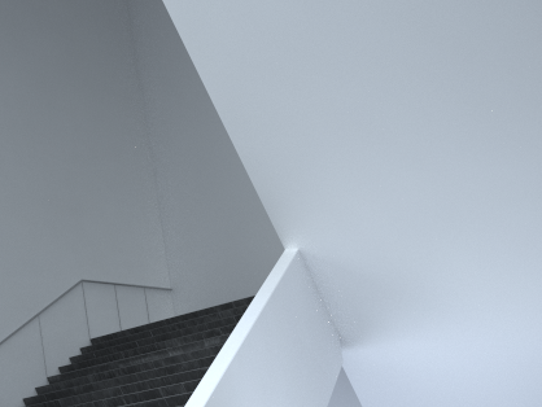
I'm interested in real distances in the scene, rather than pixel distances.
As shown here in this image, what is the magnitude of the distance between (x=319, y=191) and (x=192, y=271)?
10.1 m

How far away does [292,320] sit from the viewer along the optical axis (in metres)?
14.2

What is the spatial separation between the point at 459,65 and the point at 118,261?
12377mm

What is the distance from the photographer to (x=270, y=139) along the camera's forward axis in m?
13.7

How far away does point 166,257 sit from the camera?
79.6ft

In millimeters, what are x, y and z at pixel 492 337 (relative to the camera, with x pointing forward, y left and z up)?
(14869, -2863, -1742)

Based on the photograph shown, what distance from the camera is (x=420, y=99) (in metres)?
11.9

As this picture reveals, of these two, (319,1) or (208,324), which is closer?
(319,1)

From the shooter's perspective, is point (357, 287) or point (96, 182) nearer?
point (357, 287)

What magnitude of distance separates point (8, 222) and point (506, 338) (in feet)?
29.4

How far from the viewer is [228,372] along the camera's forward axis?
37.3 ft

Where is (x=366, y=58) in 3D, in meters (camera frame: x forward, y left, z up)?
(11.83, -0.96, 1.45)

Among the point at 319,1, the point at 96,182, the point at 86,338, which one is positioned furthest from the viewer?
the point at 96,182

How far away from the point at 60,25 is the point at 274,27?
11339 mm

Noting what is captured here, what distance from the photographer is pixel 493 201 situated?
41.6ft

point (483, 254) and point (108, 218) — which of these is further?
point (108, 218)

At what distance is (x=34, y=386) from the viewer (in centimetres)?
1901

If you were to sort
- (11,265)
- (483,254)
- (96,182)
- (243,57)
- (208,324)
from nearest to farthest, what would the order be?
(243,57) < (483,254) < (208,324) < (11,265) < (96,182)

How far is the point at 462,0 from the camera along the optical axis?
35.0 ft

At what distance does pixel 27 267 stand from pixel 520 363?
881cm

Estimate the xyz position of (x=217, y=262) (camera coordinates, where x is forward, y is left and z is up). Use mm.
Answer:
(23334, 1096, -1204)

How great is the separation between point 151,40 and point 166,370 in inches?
404

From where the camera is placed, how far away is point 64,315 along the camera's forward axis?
2029cm
